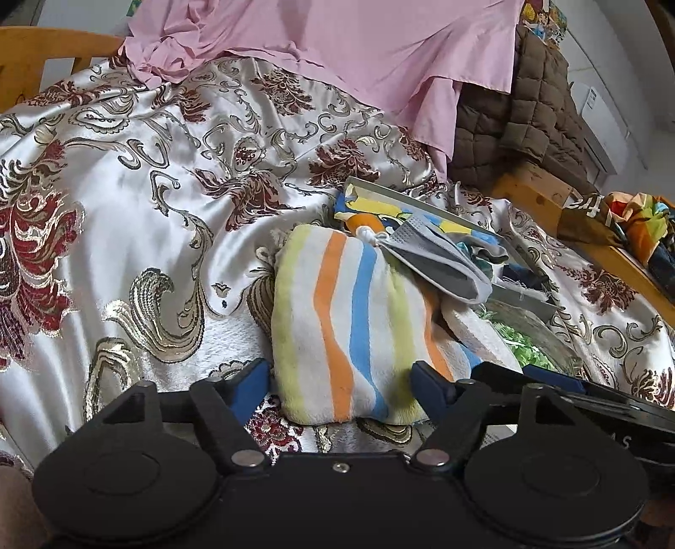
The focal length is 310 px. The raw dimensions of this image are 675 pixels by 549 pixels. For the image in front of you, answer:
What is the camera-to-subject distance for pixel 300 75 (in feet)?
2.153

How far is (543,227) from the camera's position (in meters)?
0.678

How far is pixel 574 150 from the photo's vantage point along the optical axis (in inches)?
31.65

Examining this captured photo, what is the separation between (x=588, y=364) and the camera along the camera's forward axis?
358 mm

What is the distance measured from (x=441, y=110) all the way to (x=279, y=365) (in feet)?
2.971

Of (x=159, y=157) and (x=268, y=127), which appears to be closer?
(x=159, y=157)

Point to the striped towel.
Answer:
(346, 320)

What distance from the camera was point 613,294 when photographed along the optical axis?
1.413 feet

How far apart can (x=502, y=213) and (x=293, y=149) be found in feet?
1.678

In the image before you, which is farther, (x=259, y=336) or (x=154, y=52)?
(x=154, y=52)

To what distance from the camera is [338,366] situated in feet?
0.481

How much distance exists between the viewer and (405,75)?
0.920 meters

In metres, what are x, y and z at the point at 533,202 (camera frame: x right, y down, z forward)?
(0.520, -0.240, 0.721)

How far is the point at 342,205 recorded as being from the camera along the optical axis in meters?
0.413

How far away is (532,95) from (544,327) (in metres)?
0.797

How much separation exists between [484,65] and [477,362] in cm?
97.8

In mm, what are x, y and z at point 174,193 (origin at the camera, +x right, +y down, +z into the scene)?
(-133, -78, 219)

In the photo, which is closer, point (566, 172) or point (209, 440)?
point (209, 440)
